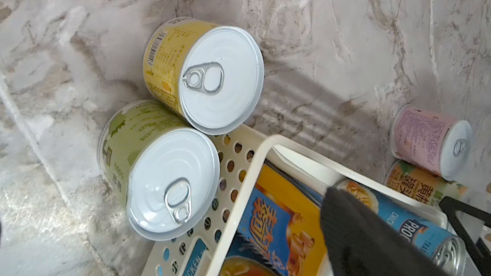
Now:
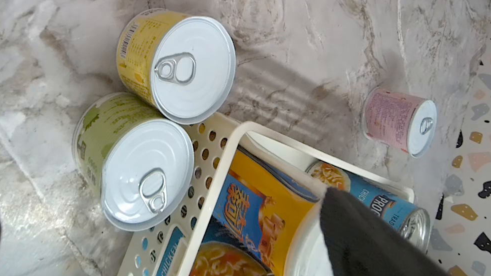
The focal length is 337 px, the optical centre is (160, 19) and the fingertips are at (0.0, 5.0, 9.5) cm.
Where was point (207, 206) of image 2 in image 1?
[232, 220]
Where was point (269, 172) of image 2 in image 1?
[298, 188]
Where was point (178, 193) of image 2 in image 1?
[203, 204]
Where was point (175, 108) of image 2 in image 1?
[202, 118]
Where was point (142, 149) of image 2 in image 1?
[169, 157]
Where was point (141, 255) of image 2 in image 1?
[162, 266]
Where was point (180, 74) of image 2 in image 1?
[208, 84]
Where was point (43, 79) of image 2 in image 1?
[71, 83]
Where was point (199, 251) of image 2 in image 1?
[223, 265]
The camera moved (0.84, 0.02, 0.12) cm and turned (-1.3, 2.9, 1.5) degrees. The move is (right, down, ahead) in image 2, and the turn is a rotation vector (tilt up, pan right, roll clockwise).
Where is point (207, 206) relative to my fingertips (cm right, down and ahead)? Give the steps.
Same point in image 1: (232, 220)
Lens distortion: small
With the camera's turn undone = (232, 220) rotated by (1.3, -2.9, -1.5) degrees = (219, 206)
Shift in x = 219 − 207 = 12 px
Pixels from centre = 219 − 160 = 59 px
Depth = (focal length × move right − pixels from centre × move ahead) / shift = (337 × 0.84 − 59 × 0.12) / 12 = (283.08 − 7.08) / 12 = 276 / 12 = 23.0 cm
Right of the camera ≈ 3.2 cm
Down from the camera ≈ 11.9 cm
Offset = (right, down, depth) − fingertips = (3.2, 11.9, 23.0) − (0.0, 5.0, 9.5) = (3.2, 6.9, 13.5) cm
Between the fingers? no
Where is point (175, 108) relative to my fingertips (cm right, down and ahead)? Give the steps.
Same point in image 1: (202, 118)
Lens distortion: small
With the camera's turn undone = (202, 118) rotated by (1.3, -2.9, -1.5) degrees = (187, 108)
Shift in x = 187 − 175 = 12 px
Pixels from centre = 187 − 160 = 27 px
Depth = (focal length × move right − pixels from centre × move ahead) / shift = (337 × 0.84 − 27 × 0.12) / 12 = (283.08 − 3.24) / 12 = 279.84 / 12 = 23.3 cm
Right of the camera ≈ 1.1 cm
Down from the camera ≈ 5.7 cm
Offset = (right, down, depth) − fingertips = (1.1, 5.7, 23.3) − (0.0, 5.0, 9.5) = (1.1, 0.7, 13.8) cm
Between the fingers? no
